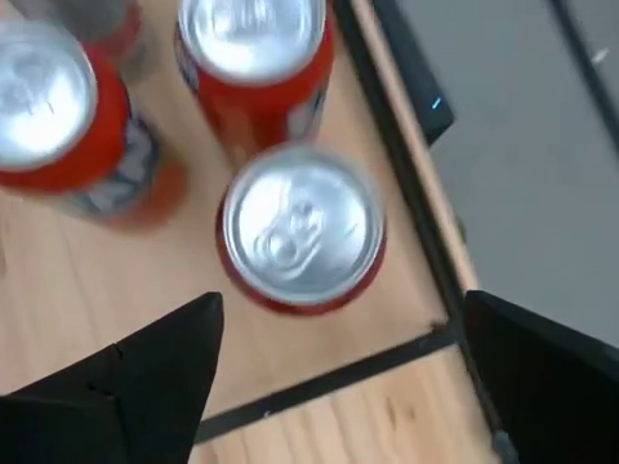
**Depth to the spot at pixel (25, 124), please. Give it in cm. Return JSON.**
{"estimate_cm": 14.7}

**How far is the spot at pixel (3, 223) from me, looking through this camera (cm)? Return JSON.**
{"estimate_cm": 40.3}

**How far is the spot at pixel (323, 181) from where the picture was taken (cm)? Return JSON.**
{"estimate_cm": 15.0}

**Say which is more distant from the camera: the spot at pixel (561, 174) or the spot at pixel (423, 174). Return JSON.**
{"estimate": "spot at pixel (561, 174)"}

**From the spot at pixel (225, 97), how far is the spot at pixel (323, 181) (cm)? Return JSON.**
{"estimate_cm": 5.1}

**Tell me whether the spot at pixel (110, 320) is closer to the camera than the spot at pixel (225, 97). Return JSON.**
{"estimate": false}

